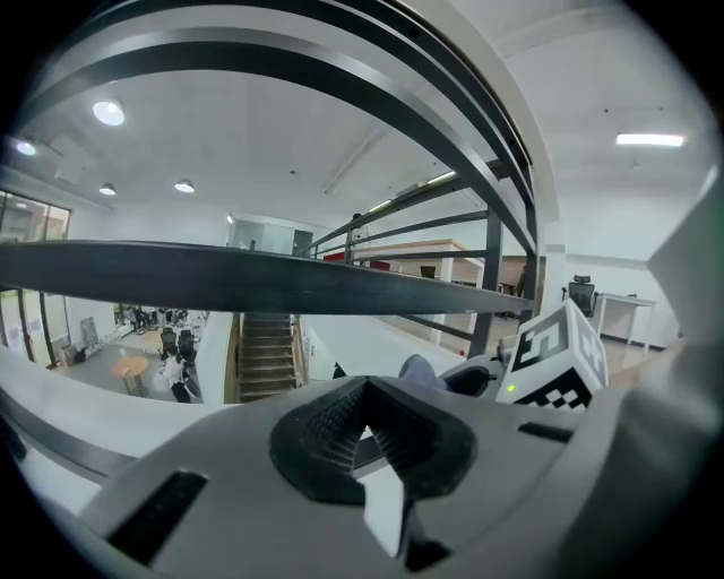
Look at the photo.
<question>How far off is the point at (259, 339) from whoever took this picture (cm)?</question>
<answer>Depth: 367.6 cm.</answer>
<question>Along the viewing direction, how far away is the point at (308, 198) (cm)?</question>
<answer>551.8 cm, roughly.</answer>
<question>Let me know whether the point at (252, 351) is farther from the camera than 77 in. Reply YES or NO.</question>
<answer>YES</answer>
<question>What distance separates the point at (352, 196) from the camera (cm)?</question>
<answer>That's 580.6 cm.</answer>
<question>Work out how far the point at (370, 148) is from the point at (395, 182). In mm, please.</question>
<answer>About 1527 mm apart.</answer>
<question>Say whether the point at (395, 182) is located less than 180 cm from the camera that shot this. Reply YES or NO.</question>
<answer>NO</answer>
